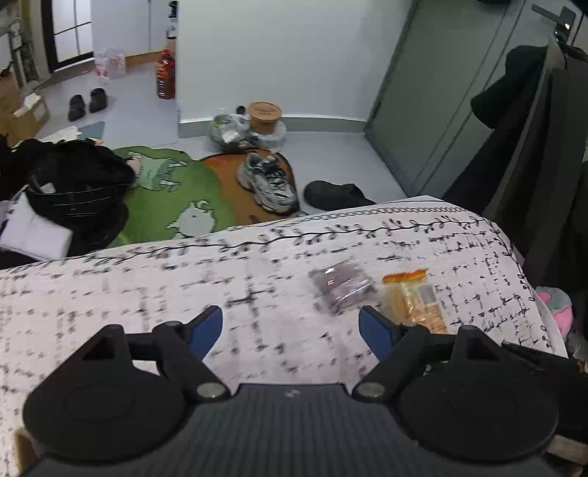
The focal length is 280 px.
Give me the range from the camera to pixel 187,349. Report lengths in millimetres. 78mm
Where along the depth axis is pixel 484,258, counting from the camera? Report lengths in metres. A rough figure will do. 0.30m
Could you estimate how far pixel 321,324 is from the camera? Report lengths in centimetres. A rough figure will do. 24cm
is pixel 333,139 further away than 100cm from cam yes
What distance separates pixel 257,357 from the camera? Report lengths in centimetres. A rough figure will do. 21cm
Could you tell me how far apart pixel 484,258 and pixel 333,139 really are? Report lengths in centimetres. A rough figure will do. 111cm
